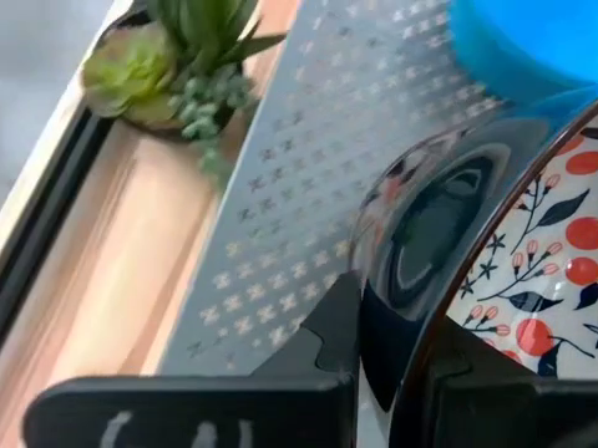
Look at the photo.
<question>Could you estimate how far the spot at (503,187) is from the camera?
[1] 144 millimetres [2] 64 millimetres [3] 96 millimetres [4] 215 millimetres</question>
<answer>2</answer>
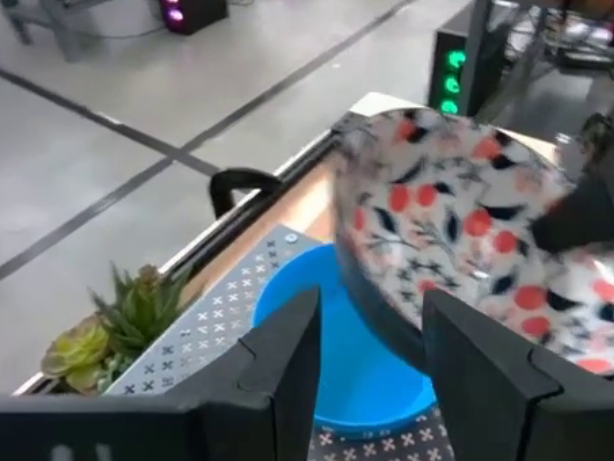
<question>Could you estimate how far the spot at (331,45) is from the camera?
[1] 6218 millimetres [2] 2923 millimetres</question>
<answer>2</answer>
